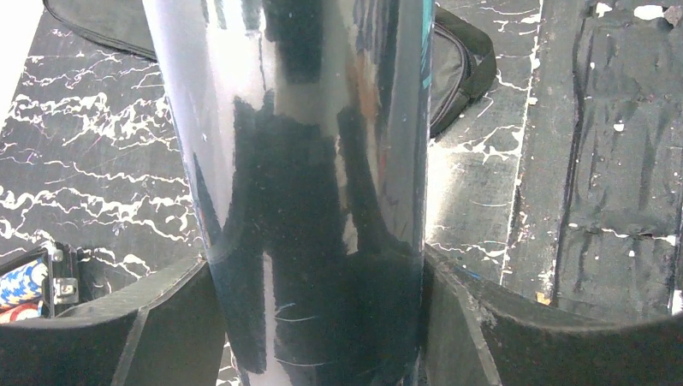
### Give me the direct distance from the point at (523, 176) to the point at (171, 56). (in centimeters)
27.7 centimeters

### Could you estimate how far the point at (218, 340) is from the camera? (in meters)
0.123 meters

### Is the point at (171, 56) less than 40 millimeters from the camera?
no

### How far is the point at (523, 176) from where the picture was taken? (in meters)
0.288 meters

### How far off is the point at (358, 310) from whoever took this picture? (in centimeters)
8.9 centimeters

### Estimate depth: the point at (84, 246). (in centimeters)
42.5 centimeters

